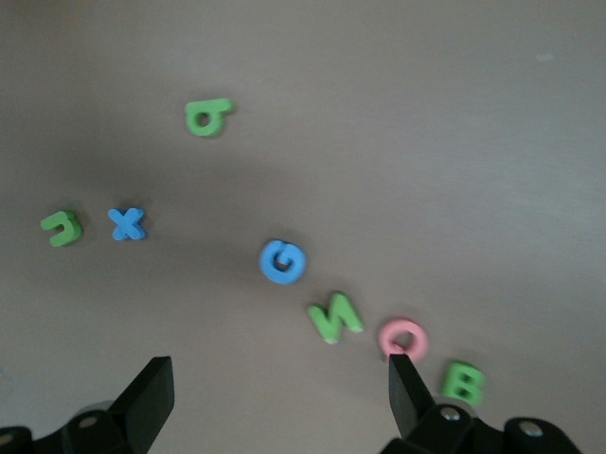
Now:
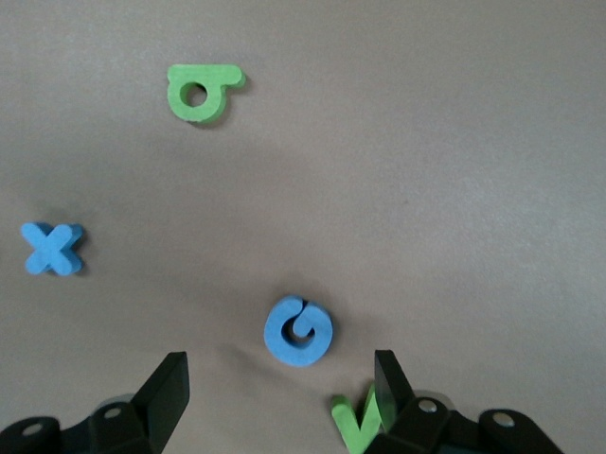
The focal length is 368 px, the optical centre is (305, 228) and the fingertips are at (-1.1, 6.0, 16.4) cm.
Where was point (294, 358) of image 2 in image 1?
[280, 279]
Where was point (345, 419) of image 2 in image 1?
[318, 316]
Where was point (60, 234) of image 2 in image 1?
[131, 214]
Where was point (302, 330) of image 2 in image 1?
[285, 260]
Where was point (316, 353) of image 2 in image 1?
[296, 274]
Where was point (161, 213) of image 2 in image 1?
[189, 195]
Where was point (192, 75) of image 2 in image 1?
[200, 107]
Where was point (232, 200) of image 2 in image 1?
[233, 183]
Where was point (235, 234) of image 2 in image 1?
[236, 205]
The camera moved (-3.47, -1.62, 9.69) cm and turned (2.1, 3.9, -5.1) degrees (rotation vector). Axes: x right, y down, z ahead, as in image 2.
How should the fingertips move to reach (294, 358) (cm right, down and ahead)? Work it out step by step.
Match in image 1: (280, 279)
Lens distortion: small
Corrected for the turn = (280, 279) rotated by (-2.1, -3.9, 5.1) degrees = (249, 290)
Parallax in y = 290 - 358 = -68 px
Pixels from centre = 290 - 228 = 62 px
Depth = (focal length * move down - pixels from centre * move ahead) / parallax = (368 * (-1.62) - 62 * 9.69) / (-68) = (-596.16 - 600.78) / (-68) = -1196.94 / (-68) = 17.6 cm
Right of the camera = (x - centre x) * depth / focal length = (294 - 305) * 17.6 / 368 = -0.5 cm
Down from the camera = (y - centre y) * depth / focal length = (358 - 228) * 17.6 / 368 = 6.2 cm
Offset = (right, down, depth) - fingertips = (-0.5, 6.2, 17.6) - (-1.1, 6.0, 16.4) = (0.6, 0.2, 1.2) cm
Between the fingers? maybe
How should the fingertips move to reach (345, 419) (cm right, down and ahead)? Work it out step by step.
Match in image 1: (318, 316)
Lens distortion: small
Corrected for the turn = (318, 316) rotated by (-2.1, -3.9, 5.1) degrees = (284, 330)
Parallax in y = 330 - 419 = -89 px
Pixels from centre = 330 - 228 = 102 px
Depth = (focal length * move down - pixels from centre * move ahead) / parallax = (368 * (-1.62) - 102 * 9.69) / (-89) = (-596.16 - 988.38) / (-89) = -1584.54 / (-89) = 17.8 cm
Right of the camera = (x - centre x) * depth / focal length = (345 - 305) * 17.8 / 368 = 1.9 cm
Down from the camera = (y - centre y) * depth / focal length = (419 - 228) * 17.8 / 368 = 9.2 cm
Offset = (right, down, depth) - fingertips = (1.9, 9.2, 17.8) - (-1.1, 6.0, 16.4) = (3.0, 3.2, 1.4) cm
Between the fingers? no
